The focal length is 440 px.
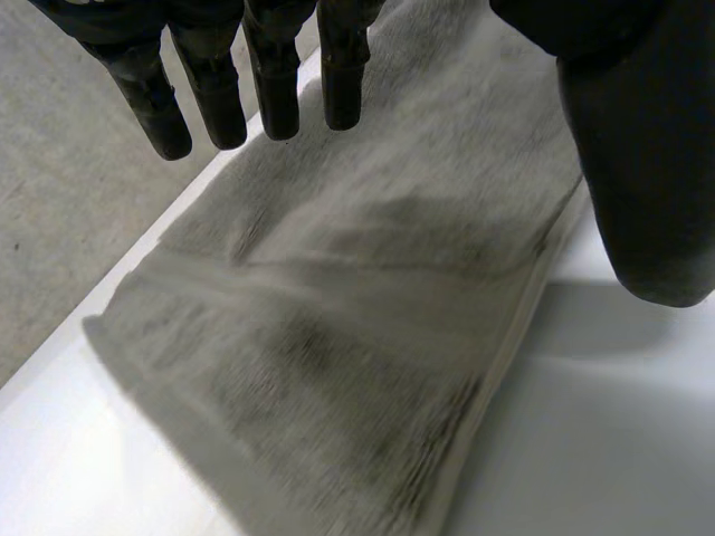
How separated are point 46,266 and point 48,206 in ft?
0.257

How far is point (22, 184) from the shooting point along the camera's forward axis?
0.543 meters

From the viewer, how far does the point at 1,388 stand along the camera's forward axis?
0.548 metres

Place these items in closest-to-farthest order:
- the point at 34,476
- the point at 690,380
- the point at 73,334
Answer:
the point at 690,380
the point at 34,476
the point at 73,334

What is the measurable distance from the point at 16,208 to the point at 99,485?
45.6 centimetres

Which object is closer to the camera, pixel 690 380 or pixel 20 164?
pixel 690 380

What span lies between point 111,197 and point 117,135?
0.085m

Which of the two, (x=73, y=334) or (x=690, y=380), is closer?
(x=690, y=380)

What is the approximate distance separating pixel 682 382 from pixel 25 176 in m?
0.677

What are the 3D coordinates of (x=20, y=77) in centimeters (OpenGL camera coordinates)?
(-41.3, 23.8, -53.2)

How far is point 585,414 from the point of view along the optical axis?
13.2 centimetres

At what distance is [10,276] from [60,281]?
53 mm

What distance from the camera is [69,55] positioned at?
0.559m

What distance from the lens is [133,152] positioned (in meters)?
0.614

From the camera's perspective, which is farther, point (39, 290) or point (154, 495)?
point (39, 290)

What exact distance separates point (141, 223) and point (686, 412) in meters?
0.657

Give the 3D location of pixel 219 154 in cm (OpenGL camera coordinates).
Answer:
(-21.6, 18.2, -68.0)

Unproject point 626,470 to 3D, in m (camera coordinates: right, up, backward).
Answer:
(0.072, -0.054, -0.117)

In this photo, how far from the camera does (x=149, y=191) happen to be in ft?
2.068

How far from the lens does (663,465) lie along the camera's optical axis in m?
0.114

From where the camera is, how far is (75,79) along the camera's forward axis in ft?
1.852

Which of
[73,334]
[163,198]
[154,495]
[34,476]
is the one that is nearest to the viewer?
[154,495]

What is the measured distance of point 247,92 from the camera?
2.293ft
